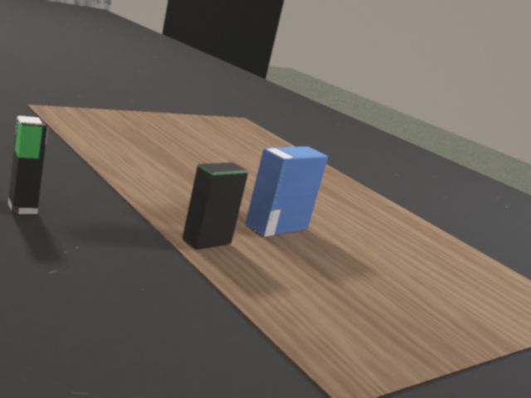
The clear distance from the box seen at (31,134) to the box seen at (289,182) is 5.4 inches.
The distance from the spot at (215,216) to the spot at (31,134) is 4.6 inches.
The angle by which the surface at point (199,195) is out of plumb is 0°.
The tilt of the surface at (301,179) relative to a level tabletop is 90°.
